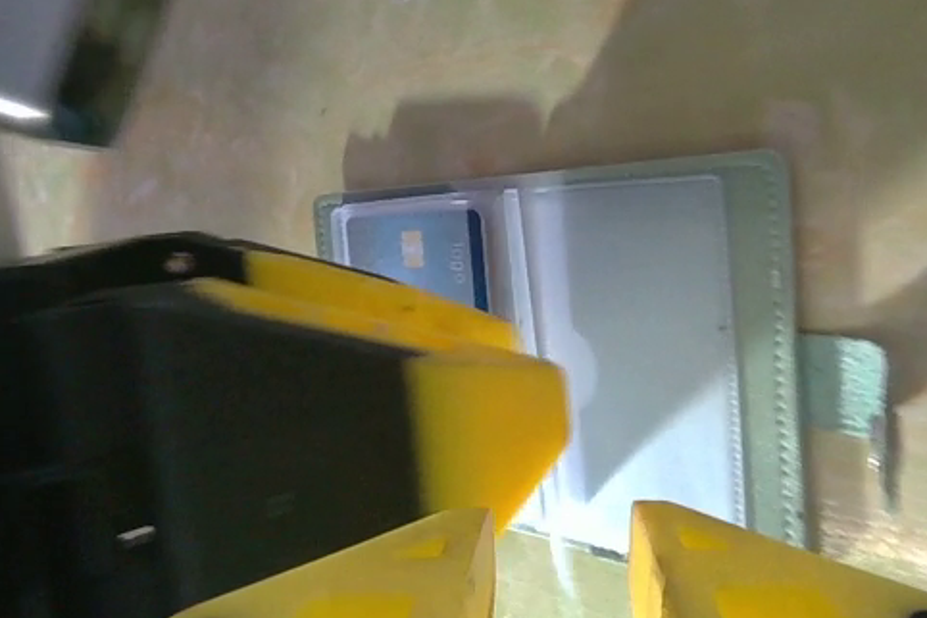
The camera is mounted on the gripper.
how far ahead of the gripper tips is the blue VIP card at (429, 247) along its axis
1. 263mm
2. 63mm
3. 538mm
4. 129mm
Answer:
4.
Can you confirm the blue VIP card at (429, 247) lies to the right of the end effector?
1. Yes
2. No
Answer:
2.
